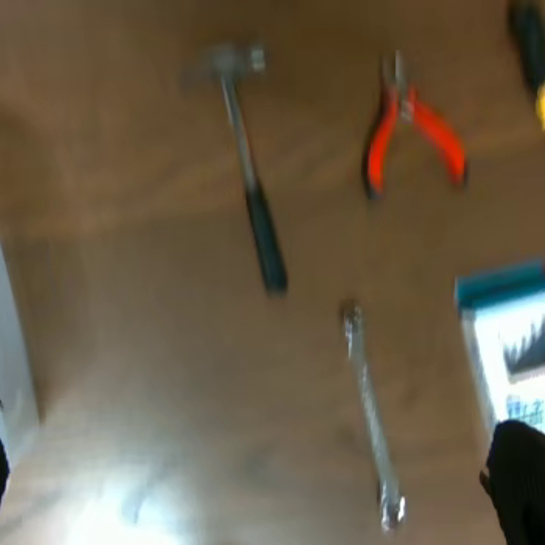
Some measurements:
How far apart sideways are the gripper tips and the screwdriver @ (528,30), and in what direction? For the screwdriver @ (528,30): 21.7 cm right.
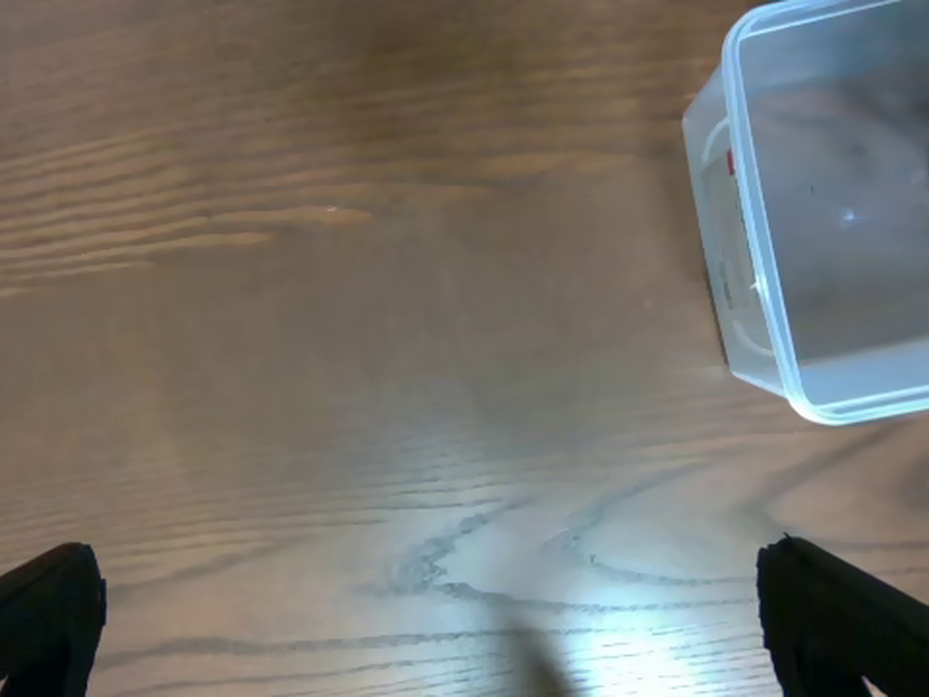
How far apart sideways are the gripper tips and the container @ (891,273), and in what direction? For the container @ (891,273): 25.5 cm right.
